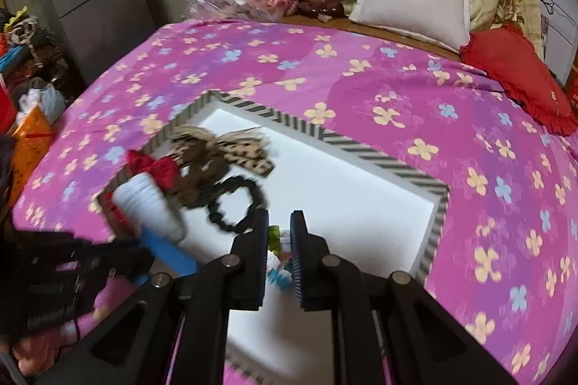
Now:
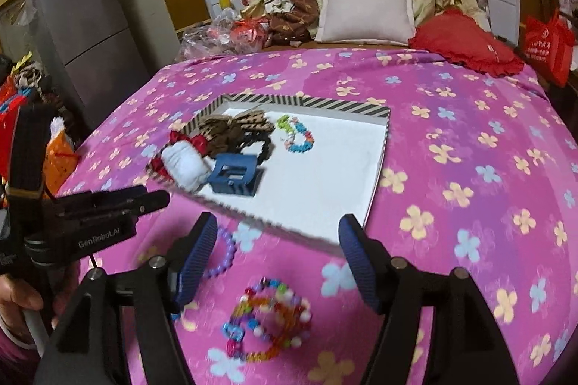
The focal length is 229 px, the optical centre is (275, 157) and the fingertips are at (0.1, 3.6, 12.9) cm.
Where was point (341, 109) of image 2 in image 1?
[377, 164]
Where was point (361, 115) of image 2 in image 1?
[405, 181]
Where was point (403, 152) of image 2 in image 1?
[445, 253]
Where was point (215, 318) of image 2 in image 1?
out of view
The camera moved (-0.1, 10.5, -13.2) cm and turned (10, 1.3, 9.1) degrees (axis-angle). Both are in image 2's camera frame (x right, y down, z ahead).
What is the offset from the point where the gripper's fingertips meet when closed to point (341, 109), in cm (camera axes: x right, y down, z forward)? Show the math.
Match in image 1: (377, 164)
Lens distortion: small
With the camera's turn undone = (377, 164) rotated by (-10, -1.3, -9.1) degrees = (375, 188)
Shift in y = 188 - 109 = 79 px
Pixels from centre = 188 - 157 = 31 px
Depth = (focal length * move down - pixels from centre * move ahead) / shift = (229 * 10.5 - 31 * (-13.2)) / 79 = (2404.5 - (-409.2)) / 79 = 2813.7 / 79 = 35.6 cm
Right of the camera ~ 10.7 cm
Down from the camera ~ -7.9 cm
From the fingertips = (right, down, depth) - fingertips = (10.7, -7.9, 35.6) - (0.1, 3.6, 12.9) = (10.6, -11.5, 22.7) cm
If I closed now, would that point be between the fingertips? no
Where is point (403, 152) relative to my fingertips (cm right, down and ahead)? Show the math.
Match in image 1: (445, 253)
Lens distortion: too large to triangulate
Estimated depth ~ 28.3 cm
Right of the camera ~ 17.9 cm
Down from the camera ~ -0.8 cm
From the fingertips = (right, down, depth) - fingertips = (17.9, -0.8, 28.3) - (0.1, 3.6, 12.9) = (17.8, -4.4, 15.4) cm
If I closed now, would that point be between the fingertips? no
